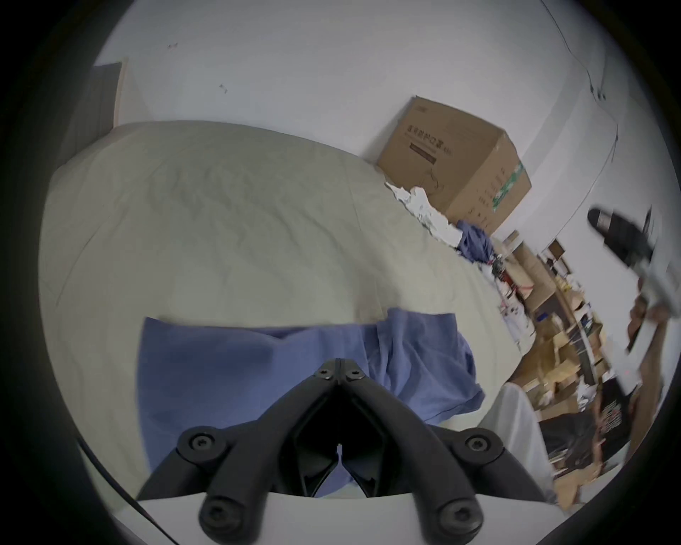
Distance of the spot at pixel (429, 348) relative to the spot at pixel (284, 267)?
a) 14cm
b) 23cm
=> b
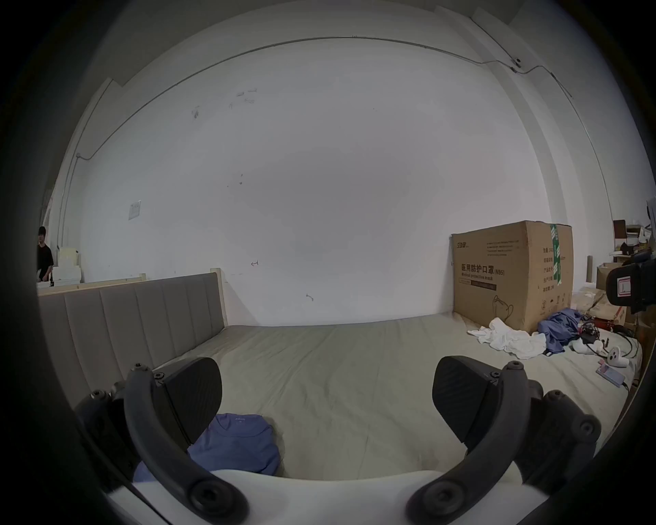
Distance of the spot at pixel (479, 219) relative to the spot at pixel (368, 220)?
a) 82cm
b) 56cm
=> a
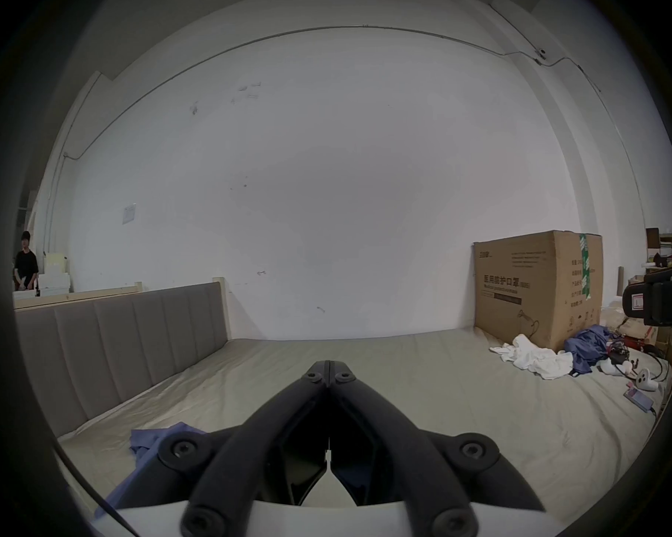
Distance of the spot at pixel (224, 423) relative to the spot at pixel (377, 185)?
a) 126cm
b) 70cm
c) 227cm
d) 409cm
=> a
